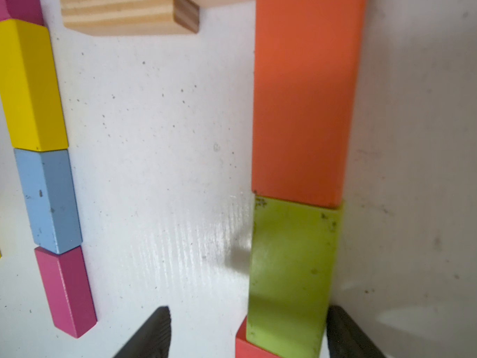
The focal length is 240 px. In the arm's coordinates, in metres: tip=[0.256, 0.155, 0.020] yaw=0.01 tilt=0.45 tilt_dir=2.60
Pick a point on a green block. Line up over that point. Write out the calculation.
Green block: pixel (293, 273)
Where the gripper would land: (248, 319)
Error right in the image: about 0.017 m
Error up in the image: about 0.024 m
Image right, in the arm's axes = (cos(yaw), sin(yaw)) = (cos(0.01), sin(0.01)) = (1.000, 0.010)
Image up, in the arm's axes = (-sin(yaw), cos(yaw)) = (-0.010, 1.000)
Move = error right * image right + error up * image up = 0.017 * (1.000, 0.010) + 0.024 * (-0.010, 1.000) = (0.017, 0.024) m
Goal = tip + move = (0.256, 0.155) + (0.017, 0.024) = (0.273, 0.179) m
Length of the move = sqrt(0.017^2 + 0.024^2) = 0.029 m
Already lined up (within 0.02 m)? 0.029 >= 0.02, so no
